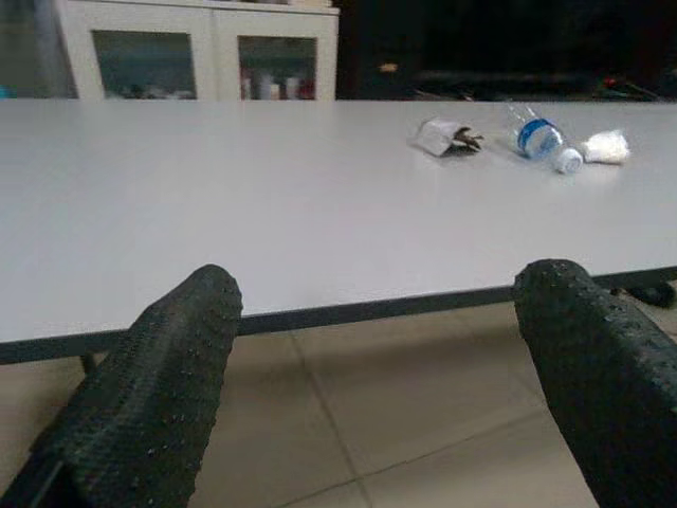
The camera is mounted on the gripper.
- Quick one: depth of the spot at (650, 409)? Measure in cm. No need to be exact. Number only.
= 6
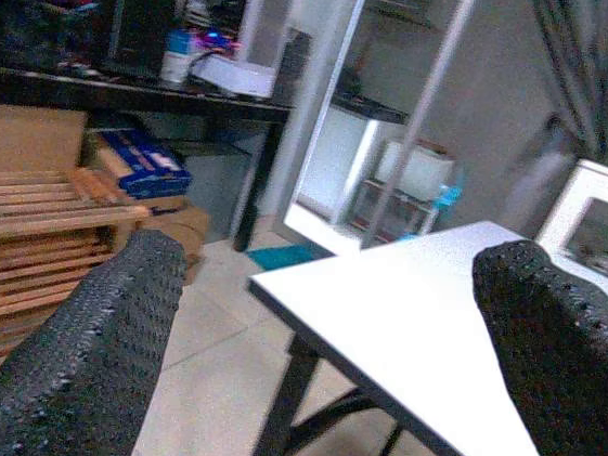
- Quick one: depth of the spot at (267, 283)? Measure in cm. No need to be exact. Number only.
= 44
